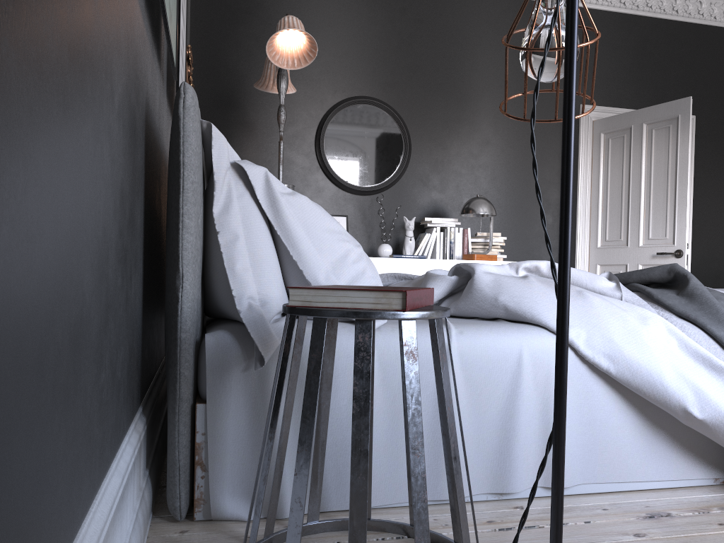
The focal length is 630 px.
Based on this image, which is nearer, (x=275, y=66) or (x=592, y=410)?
(x=592, y=410)

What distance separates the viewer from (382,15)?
591 cm

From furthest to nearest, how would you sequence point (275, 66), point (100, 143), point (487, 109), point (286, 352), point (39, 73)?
point (487, 109) → point (275, 66) → point (286, 352) → point (100, 143) → point (39, 73)

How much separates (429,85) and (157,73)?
13.6 feet

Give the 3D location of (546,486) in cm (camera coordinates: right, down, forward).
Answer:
(62, 68, 211)

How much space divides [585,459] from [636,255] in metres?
4.35

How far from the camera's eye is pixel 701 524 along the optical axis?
6.32 feet

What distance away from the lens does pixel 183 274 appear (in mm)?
1815

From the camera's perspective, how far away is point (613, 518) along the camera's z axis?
1961 mm

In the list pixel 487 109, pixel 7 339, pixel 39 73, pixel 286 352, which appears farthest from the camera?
pixel 487 109

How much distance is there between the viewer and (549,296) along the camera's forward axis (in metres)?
2.25

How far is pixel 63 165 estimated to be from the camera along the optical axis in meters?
0.85

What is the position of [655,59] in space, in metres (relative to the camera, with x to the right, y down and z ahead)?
(3.10, -2.38, 6.63)

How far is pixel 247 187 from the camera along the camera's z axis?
203 cm

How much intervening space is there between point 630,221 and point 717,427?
440 centimetres

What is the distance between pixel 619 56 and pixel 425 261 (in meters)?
3.25

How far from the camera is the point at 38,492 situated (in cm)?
75

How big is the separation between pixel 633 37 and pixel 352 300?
256 inches

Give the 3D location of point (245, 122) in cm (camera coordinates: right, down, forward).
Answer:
(-105, -145, 563)

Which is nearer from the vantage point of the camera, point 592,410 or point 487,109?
point 592,410

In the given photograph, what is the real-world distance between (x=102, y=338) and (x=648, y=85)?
22.4 ft

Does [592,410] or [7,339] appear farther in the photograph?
[592,410]

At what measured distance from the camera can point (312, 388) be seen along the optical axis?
52.6 inches
